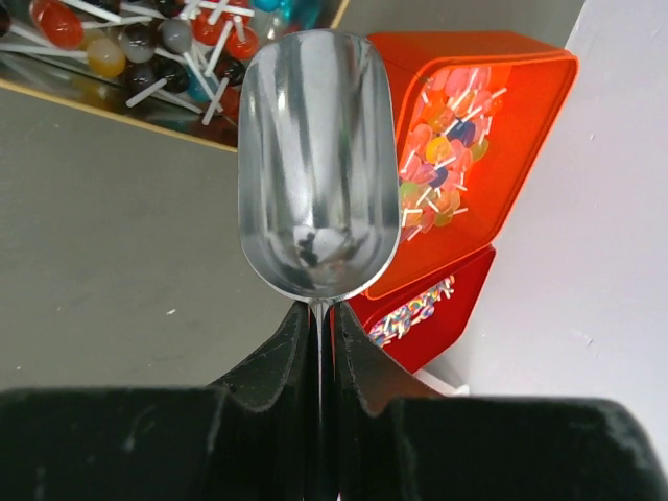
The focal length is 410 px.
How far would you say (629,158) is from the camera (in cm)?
38.1

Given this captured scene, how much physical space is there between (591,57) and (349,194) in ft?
1.226

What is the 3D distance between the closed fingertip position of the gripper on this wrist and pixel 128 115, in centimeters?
10.5

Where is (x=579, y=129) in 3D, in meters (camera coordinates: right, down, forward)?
(0.247, -0.125, 0.406)

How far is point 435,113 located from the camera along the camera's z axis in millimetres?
314

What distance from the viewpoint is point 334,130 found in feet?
0.449

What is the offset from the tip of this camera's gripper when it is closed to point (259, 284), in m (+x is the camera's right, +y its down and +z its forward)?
(-0.056, 0.004, 0.178)

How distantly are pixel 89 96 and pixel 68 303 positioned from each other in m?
0.133

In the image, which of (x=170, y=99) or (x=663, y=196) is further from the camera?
(x=663, y=196)

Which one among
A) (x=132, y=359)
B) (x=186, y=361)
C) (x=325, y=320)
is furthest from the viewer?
(x=186, y=361)

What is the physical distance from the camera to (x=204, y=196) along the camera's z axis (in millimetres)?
246

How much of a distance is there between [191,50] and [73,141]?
0.068 meters

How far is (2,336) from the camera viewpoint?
0.221 meters

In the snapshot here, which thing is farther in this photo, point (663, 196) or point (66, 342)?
point (663, 196)

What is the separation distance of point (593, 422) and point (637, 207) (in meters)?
0.451

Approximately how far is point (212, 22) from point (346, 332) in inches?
5.87

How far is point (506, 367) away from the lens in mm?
585

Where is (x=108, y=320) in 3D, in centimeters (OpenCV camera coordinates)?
(-14.3, 4.2, 25.7)

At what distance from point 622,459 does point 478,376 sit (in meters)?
0.663

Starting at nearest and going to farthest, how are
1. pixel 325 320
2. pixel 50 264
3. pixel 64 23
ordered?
pixel 325 320 < pixel 64 23 < pixel 50 264

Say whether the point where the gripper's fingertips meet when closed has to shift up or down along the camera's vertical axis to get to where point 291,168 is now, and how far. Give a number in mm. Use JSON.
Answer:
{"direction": "up", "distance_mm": 49}

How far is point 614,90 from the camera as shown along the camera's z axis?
0.373 meters

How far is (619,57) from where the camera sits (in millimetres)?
362

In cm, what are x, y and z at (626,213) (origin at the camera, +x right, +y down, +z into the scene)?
(28.8, -4.0, 39.8)

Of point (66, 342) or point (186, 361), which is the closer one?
point (66, 342)

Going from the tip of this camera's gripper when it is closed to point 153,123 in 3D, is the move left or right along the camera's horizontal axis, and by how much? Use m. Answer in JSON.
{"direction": "left", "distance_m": 0.067}

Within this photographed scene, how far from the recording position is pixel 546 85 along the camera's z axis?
0.332 metres
